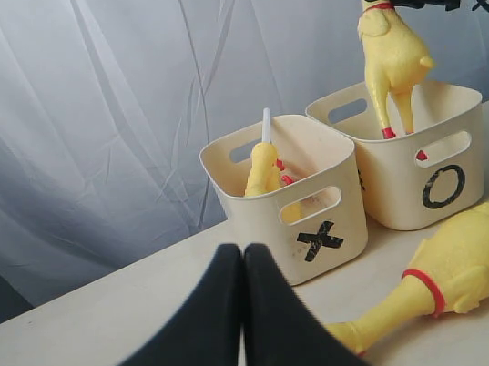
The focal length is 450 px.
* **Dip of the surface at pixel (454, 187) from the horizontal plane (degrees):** 86
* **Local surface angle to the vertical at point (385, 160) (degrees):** 5
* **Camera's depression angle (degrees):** 26
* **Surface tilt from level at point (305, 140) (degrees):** 83
